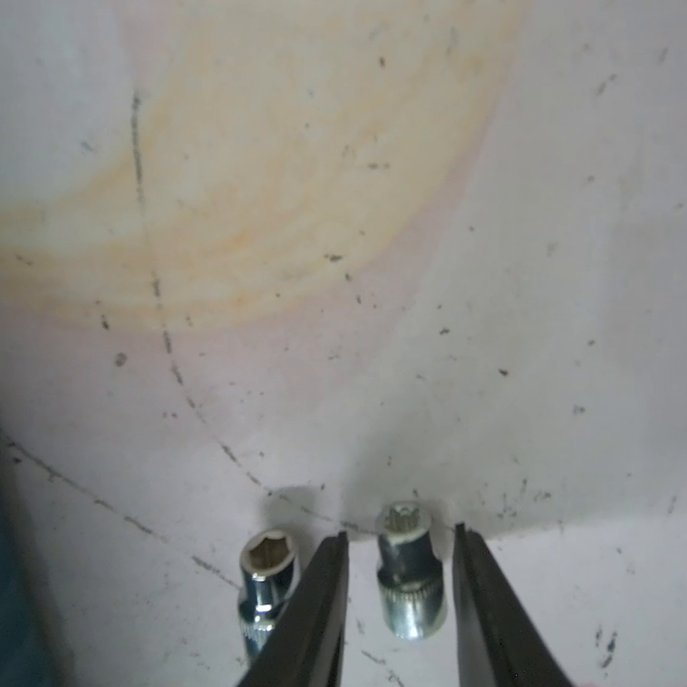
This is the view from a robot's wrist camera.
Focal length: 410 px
Query: how far away is the small chrome steel socket @ (411, 589) from the camera in this shot
Report lengths in cm. A rough figure will do.
Result: 9 centimeters
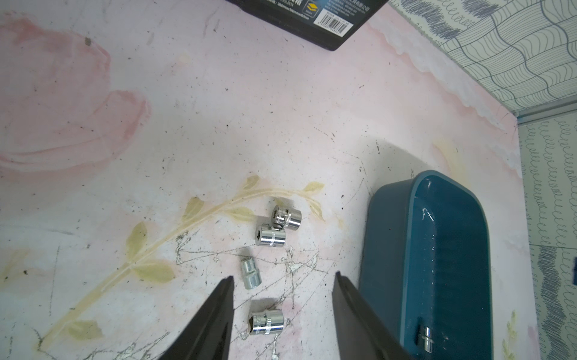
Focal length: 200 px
Query: how far away is the small socket @ (271, 236) from the camera in this shot
Report lengths in cm. A rough figure will do.
Result: 19 centimeters
